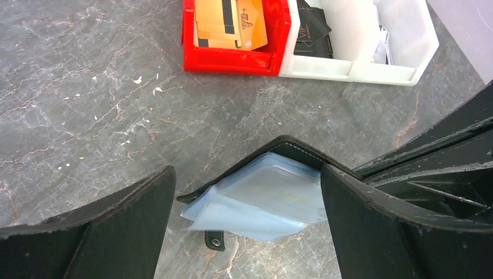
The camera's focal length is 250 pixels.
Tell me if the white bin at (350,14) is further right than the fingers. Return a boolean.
True
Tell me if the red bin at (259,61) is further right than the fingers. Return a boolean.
True
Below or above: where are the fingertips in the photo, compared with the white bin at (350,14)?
Below.
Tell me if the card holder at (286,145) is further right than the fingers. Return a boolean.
True
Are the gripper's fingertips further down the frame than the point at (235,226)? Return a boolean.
False.
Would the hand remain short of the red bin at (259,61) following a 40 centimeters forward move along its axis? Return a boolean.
False
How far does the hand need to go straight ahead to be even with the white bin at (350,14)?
11 inches.
